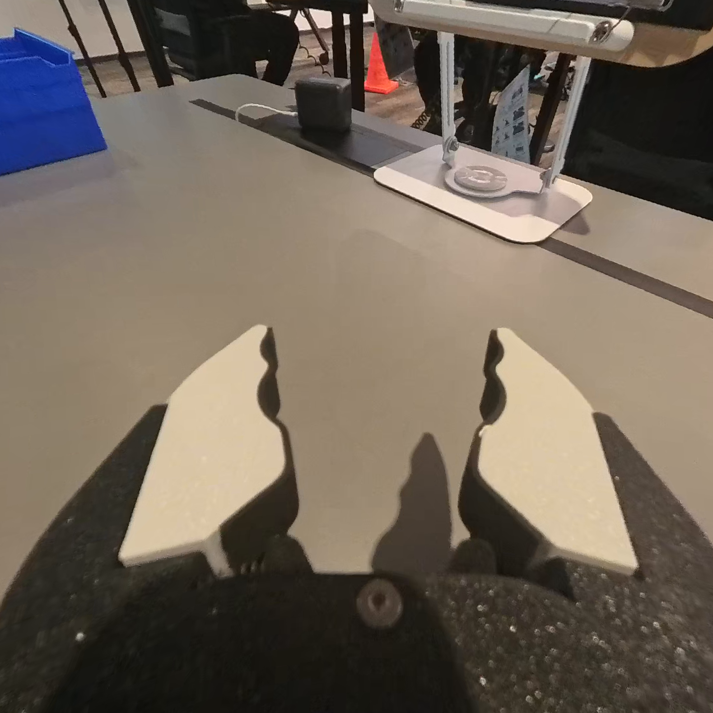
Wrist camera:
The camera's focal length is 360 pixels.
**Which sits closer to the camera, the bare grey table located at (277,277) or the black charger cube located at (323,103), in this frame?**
I'd say the bare grey table.

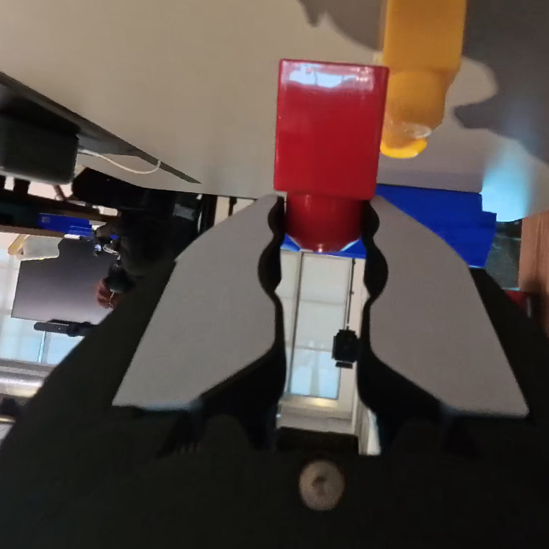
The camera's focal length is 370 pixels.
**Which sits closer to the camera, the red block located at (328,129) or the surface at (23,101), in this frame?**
I'd say the red block located at (328,129).

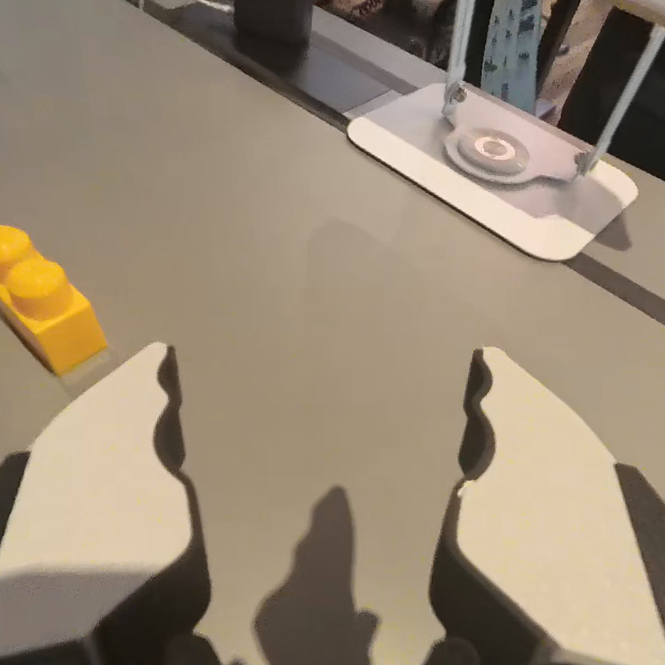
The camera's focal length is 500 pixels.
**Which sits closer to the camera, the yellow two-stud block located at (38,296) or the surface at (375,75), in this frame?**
I'd say the yellow two-stud block located at (38,296).

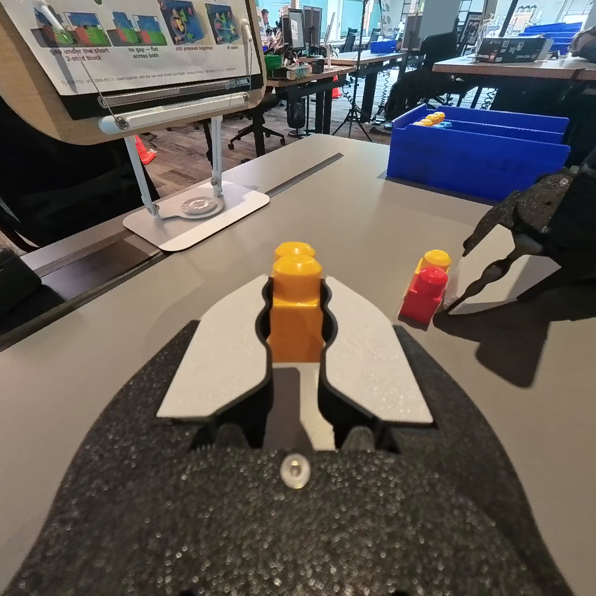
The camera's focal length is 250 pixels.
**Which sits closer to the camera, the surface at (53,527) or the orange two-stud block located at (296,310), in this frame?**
I'd say the surface at (53,527).

